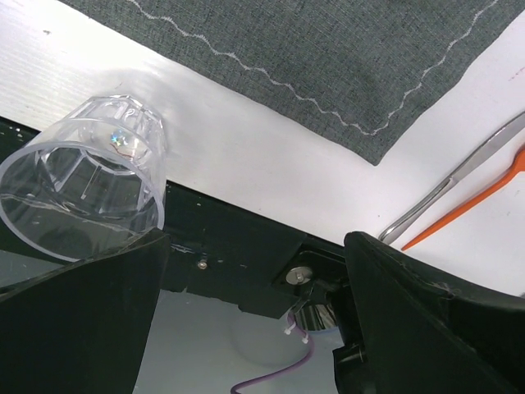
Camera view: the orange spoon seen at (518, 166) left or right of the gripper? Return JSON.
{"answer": "right"}
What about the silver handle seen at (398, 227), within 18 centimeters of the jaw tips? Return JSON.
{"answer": false}
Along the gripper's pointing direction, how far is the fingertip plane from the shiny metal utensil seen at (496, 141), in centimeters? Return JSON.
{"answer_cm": 13.5}
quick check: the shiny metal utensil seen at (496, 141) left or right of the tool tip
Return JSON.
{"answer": "right"}
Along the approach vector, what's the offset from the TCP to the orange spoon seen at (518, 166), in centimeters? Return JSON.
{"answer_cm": 13.0}
